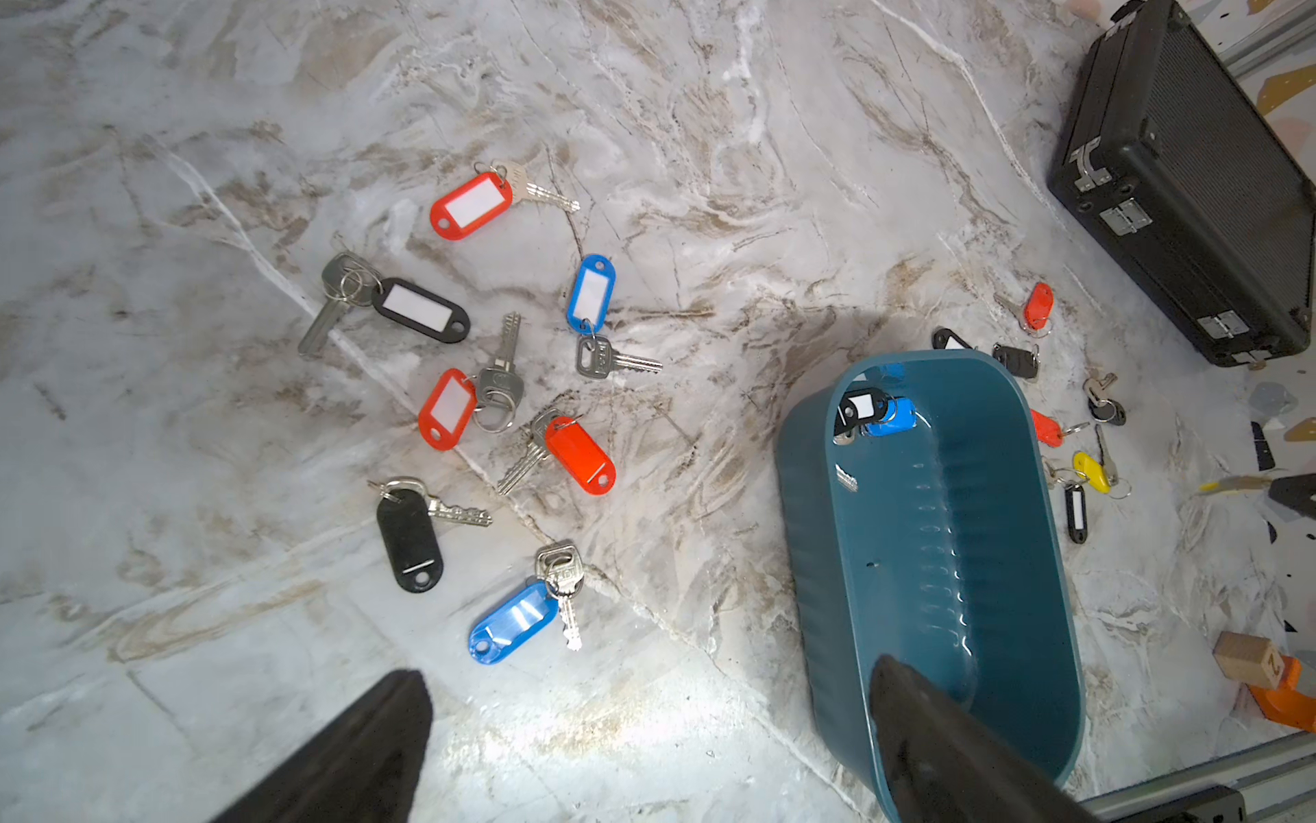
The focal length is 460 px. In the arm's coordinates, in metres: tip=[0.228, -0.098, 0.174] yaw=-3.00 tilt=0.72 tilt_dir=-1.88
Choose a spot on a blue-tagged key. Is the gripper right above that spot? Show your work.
Blue-tagged key: at (528, 612)
Going straight down, the gripper lands at: (543, 580)
Gap right in the image ≈ -0.007 m
Gap up in the image ≈ -0.014 m
Image right, in the arm's axes = (cos(yaw), sin(yaw)) = (cos(-3.00), sin(-3.00)) = (-0.990, -0.141)
Image up, in the arm's axes = (-sin(yaw), cos(yaw)) = (0.141, -0.990)
Move = gap right * image right + gap up * image up = -0.007 * (-0.990, -0.141) + (-0.014) * (0.141, -0.990) = (0.005, 0.015) m
Target = tip + move = (0.228, -0.098) + (0.005, 0.015) = (0.233, -0.083) m
Length of the move = sqrt(0.005^2 + 0.015^2) = 0.016 m
Lined up (within 0.02 m)? 0.016 < 0.02, so yes
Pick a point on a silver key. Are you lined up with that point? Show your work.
Silver key: at (600, 358)
Going straight down, the gripper lands at: (543, 580)
Gap right in the image ≈ 0.029 m
Gap up in the image ≈ 0.116 m
Image right, in the arm's axes = (cos(yaw), sin(yaw)) = (cos(-3.00), sin(-3.00)) = (-0.990, -0.141)
Image up, in the arm's axes = (-sin(yaw), cos(yaw)) = (0.141, -0.990)
Move = gap right * image right + gap up * image up = 0.029 * (-0.990, -0.141) + 0.116 * (0.141, -0.990) = (-0.012, -0.119) m
Target = tip + move = (0.228, -0.098) + (-0.012, -0.119) = (0.216, -0.217) m
Length of the move = sqrt((-0.012)^2 + (-0.119)^2) = 0.120 m
Lined up (within 0.02 m)? 0.120 >= 0.02, so no
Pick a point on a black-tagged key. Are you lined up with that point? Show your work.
Black-tagged key: at (404, 512)
Going straight down, the gripper lands at: (543, 580)
Gap right in the image ≈ -0.068 m
Gap up in the image ≈ 0.034 m
Image right, in the arm's axes = (cos(yaw), sin(yaw)) = (cos(-3.00), sin(-3.00)) = (-0.990, -0.141)
Image up, in the arm's axes = (-sin(yaw), cos(yaw)) = (0.141, -0.990)
Move = gap right * image right + gap up * image up = -0.068 * (-0.990, -0.141) + 0.034 * (0.141, -0.990) = (0.072, -0.024) m
Target = tip + move = (0.228, -0.098) + (0.072, -0.024) = (0.300, -0.122) m
Length of the move = sqrt(0.072^2 + (-0.024)^2) = 0.076 m
Lined up (within 0.02 m)? 0.076 >= 0.02, so no
